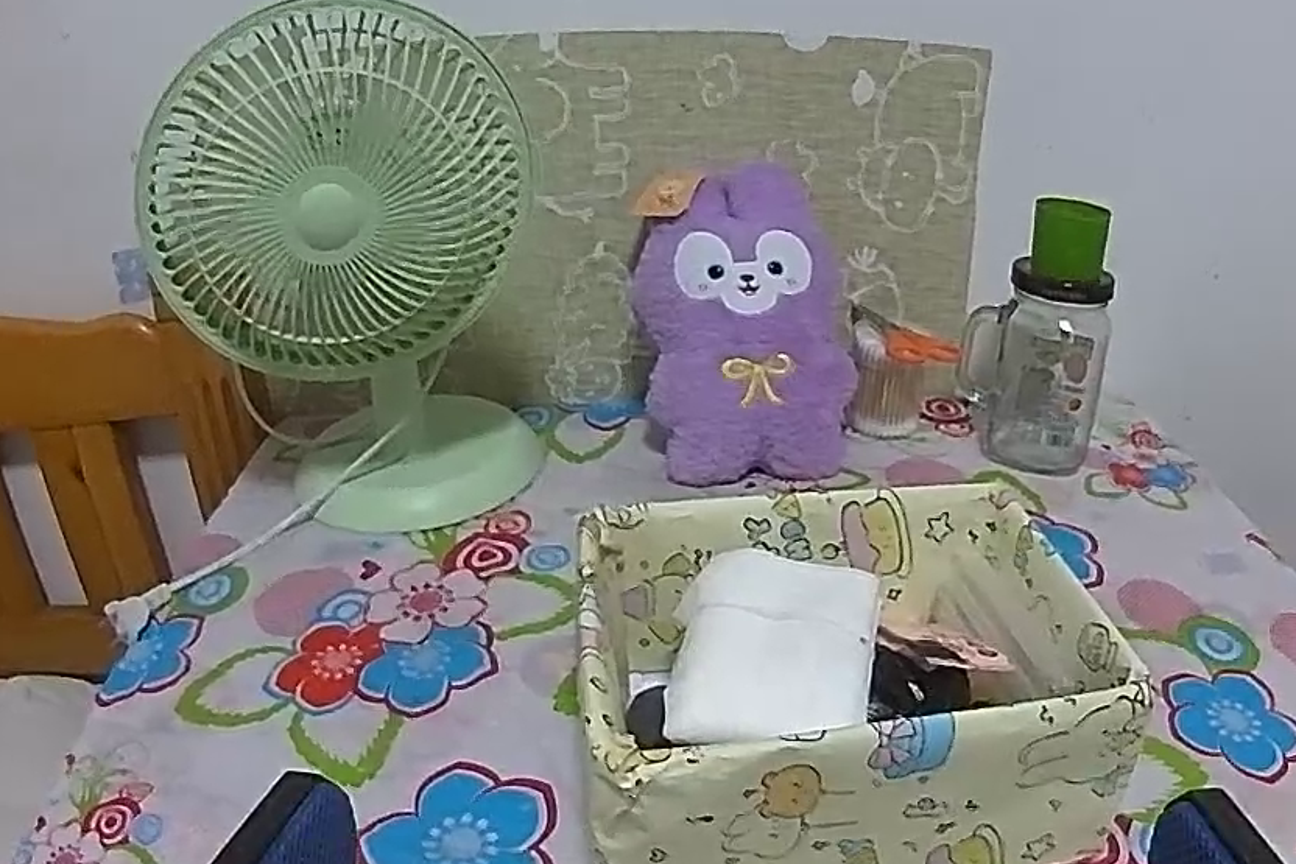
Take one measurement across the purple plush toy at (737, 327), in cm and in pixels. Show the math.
Real size ≈ 13.2 cm
Edge pixels: (646, 341), (842, 312)
Apparent size = √((842 - 646)² + (341 - 312)²) = 198 px
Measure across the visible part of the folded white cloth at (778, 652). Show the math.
Real size ≈ 6.9 cm
Edge pixels: (681, 642), (871, 662)
Apparent size = √((871 - 681)² + (662 - 642)²) = 191 px
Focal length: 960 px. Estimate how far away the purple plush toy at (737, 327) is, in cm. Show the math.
Depth = focal length · real size / apparent size = 960 · 13.2 / 198 = 64.0 cm
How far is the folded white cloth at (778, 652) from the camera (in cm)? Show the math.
Depth = focal length · real size / apparent size = 960 · 6.9 / 191 = 34.7 cm
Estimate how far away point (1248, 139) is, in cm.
68.2
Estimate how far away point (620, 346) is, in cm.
72.2
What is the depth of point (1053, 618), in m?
0.37
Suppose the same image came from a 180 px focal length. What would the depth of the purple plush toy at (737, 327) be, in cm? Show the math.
Depth = focal length · real size / apparent size = 180 · 13.2 / 198 = 12.0 cm
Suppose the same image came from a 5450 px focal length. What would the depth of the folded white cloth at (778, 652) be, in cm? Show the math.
Depth = focal length · real size / apparent size = 5450 · 6.9 / 191 = 196.9 cm
